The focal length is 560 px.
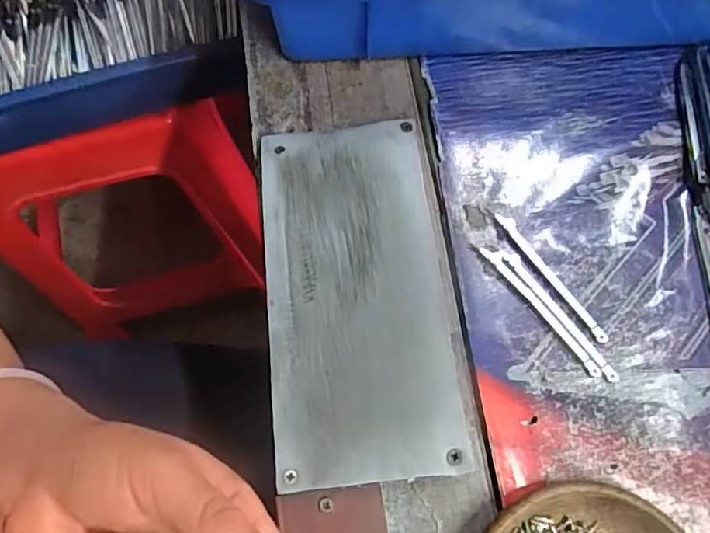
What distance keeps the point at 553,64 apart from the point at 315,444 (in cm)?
28.0

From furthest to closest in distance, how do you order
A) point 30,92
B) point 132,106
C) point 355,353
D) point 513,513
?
point 132,106, point 30,92, point 355,353, point 513,513

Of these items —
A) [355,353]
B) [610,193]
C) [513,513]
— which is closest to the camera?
[513,513]

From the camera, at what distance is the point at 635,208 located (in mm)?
327

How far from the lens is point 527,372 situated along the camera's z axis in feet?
0.95

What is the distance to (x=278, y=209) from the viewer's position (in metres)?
0.32

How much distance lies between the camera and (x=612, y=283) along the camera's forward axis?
12.25 inches

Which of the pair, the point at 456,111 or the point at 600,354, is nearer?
the point at 600,354

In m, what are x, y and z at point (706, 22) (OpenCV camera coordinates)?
(0.224, -0.155, 0.348)

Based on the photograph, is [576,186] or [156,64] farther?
[156,64]

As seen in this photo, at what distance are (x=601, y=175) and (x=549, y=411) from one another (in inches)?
5.81

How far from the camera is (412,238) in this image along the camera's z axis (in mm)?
311

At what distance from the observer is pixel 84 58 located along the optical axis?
52.1 centimetres

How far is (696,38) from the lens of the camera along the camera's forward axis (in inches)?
14.14

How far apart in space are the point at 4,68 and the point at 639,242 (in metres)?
0.53

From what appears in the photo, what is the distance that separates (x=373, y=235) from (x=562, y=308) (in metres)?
0.11

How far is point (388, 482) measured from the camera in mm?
276

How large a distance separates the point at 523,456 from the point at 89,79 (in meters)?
0.45

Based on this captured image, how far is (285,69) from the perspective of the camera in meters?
0.36

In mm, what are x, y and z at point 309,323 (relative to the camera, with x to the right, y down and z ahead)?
(-23, 30, 297)

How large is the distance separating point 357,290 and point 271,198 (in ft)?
0.24

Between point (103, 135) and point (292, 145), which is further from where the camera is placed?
point (103, 135)

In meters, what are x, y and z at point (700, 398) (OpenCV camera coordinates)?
(0.182, 0.070, 0.287)
